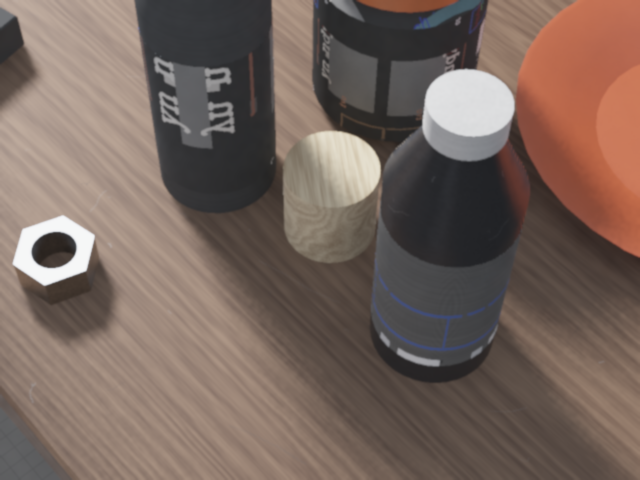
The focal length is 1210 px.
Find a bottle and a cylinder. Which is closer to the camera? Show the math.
Bottle: at (448, 231), depth: about 43.1 cm
Cylinder: at (330, 196), depth: about 52.1 cm
Depths: 43.1 < 52.1
Answer: bottle
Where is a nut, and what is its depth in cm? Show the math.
Pixel: (51, 244)
Edges: (17, 274), (96, 246)
Size in pixels = sqrt((96 - 17)^2 + (274 - 246)^2) = 84 px
Actual size: about 3.6 cm
Depth = focal length * actual size / size in pixels = 1210 * 3.6 / 84 = 51.9 cm
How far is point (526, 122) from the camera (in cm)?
57.7
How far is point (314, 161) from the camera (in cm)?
53.2
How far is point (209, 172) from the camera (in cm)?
54.2
